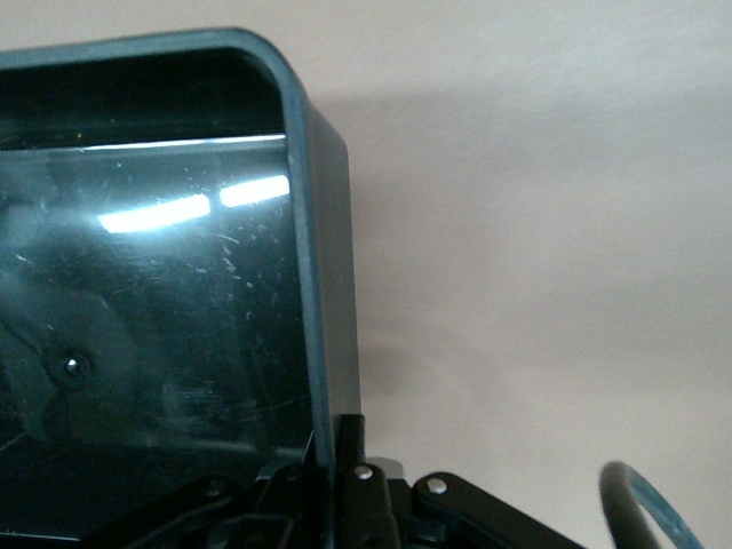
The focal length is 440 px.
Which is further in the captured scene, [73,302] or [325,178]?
[73,302]

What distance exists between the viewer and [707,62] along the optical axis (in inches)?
7.51

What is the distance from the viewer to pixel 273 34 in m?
0.199

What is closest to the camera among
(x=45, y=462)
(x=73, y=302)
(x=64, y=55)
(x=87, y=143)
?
(x=64, y=55)

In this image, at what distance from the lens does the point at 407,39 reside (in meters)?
0.196

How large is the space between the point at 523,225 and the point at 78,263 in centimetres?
21.7

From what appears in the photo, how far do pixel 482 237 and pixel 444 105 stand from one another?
65 mm

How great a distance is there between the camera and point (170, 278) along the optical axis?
210 mm

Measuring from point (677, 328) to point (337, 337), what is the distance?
7.57 inches

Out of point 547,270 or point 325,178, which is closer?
point 325,178

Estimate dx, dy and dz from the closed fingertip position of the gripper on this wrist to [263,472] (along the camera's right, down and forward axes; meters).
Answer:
(-0.040, 0.035, 0.049)

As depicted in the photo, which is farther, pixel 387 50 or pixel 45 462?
pixel 45 462

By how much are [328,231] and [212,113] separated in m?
0.068

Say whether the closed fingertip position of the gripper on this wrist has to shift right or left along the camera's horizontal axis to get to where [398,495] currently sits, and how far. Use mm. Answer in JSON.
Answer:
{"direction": "right", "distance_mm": 18}

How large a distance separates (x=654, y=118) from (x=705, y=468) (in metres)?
0.196

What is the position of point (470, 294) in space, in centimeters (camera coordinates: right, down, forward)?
(5.2, 0.9, 22.8)

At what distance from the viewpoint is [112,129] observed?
17.1 cm

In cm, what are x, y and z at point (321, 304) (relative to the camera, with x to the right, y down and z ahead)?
(-1.2, 0.7, 10.9)

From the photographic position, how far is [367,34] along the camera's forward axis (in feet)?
0.646

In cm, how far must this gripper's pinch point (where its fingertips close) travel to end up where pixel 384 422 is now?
9.3

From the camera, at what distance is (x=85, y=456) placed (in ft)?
0.800

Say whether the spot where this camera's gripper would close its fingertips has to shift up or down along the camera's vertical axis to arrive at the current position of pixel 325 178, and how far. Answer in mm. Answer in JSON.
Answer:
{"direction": "up", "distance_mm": 85}

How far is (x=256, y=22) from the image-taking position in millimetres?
198

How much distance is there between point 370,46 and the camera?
0.650 ft

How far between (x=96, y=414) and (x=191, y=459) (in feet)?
0.190

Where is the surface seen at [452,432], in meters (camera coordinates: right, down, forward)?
(0.048, 0.090, 0.253)

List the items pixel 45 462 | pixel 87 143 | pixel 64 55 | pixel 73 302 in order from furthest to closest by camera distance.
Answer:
pixel 45 462, pixel 73 302, pixel 87 143, pixel 64 55
